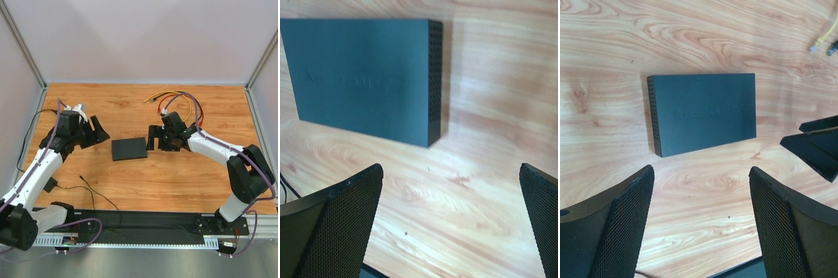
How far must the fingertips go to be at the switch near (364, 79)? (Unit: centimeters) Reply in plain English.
Around 11.2 cm to the switch near (364, 79).
